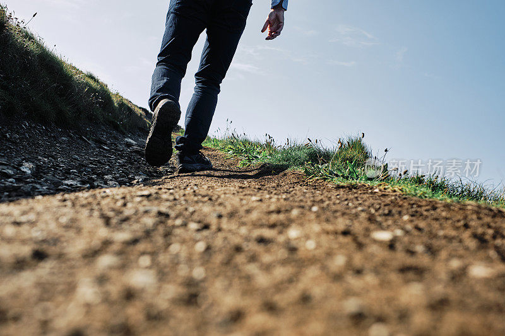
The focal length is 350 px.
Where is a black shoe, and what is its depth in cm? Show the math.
Location: (161, 133)
Endpoints: (154, 166), (169, 100)
Size in the image = sqrt((169 - 154)**2 + (166 - 100)**2) = 68 px
True size ~ 28.0 cm
Depth = focal length * true size / size in the image = 350 * 28.0 / 68 = 144.1 cm
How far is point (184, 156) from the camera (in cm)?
170.2
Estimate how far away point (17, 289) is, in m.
0.639
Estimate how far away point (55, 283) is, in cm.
65.2
